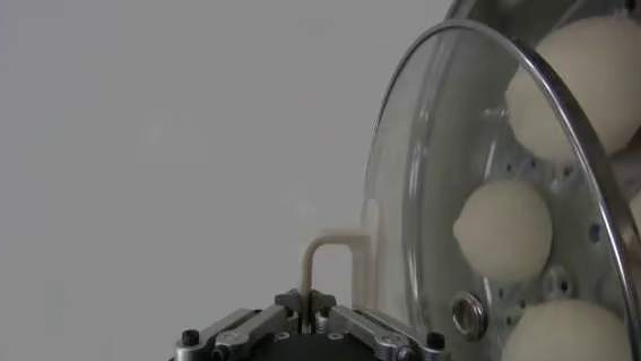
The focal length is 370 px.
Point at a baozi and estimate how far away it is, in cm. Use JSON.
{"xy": [502, 229], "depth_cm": 24.7}
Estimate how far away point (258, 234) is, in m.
0.578
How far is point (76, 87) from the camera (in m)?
0.550
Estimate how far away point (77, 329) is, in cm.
58.7
